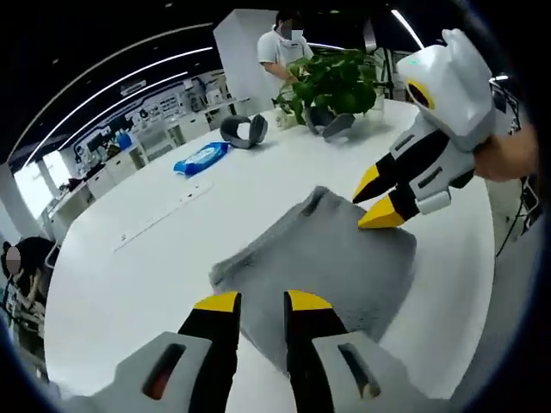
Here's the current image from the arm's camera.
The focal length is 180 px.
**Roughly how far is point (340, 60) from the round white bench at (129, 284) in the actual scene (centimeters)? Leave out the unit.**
77.3

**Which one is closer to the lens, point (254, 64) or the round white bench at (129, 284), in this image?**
round white bench at (129, 284)

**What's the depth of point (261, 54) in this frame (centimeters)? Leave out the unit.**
94.8

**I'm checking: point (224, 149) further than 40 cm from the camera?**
Yes.

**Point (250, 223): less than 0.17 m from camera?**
No.

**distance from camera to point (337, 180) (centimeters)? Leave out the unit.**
33.4

